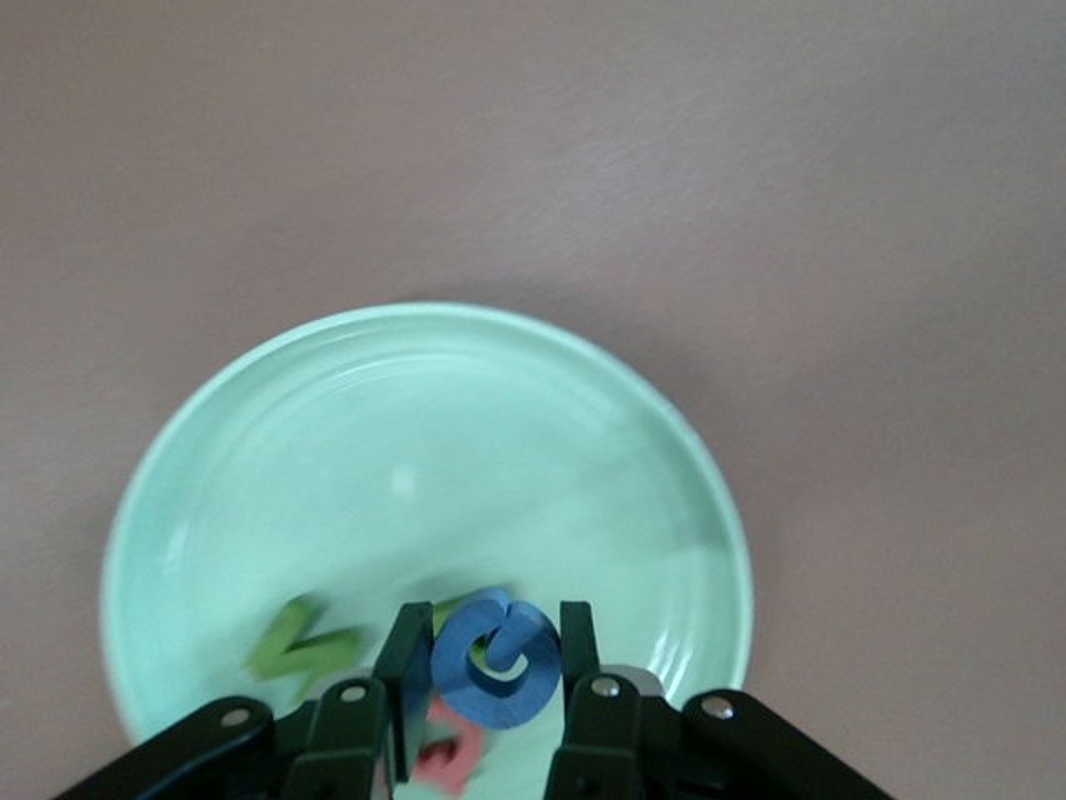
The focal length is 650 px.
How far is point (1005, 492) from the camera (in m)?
0.222
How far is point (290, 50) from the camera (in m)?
0.199
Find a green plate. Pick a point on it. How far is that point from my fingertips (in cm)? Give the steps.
Where the fingertips would meet: at (494, 637), depth ≈ 16.4 cm
Green plate: at (390, 457), depth ≈ 21.3 cm
Forward = object depth − fingertip depth = 21.3 − 16.4 = 4.9 cm
Right of the fingertips ≈ -3.7 cm
Down from the fingertips ≈ -4.2 cm
Straight-line distance = √(forward² + right² + down²) = √(4.9² + (-3.7)² + (-4.2)²) = 7.4 cm
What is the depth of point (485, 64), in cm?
20.1
